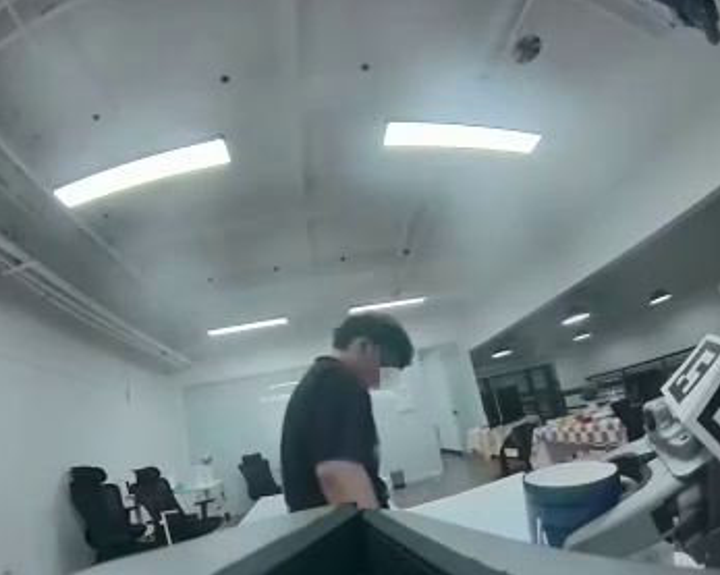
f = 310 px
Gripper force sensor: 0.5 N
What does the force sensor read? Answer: 0.5 N
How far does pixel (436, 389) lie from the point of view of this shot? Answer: ~18.9 feet
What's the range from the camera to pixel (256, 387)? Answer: ~17.2 feet
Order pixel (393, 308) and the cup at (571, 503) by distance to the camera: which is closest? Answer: the cup at (571, 503)
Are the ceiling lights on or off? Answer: They are on.
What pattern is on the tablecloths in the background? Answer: They have a checkered pattern.
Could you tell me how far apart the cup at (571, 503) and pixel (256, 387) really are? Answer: ~18.7 feet
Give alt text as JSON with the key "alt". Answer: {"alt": "A person in a dark T-shirt stands in a bright office with black chairs, seen from a low camera."}
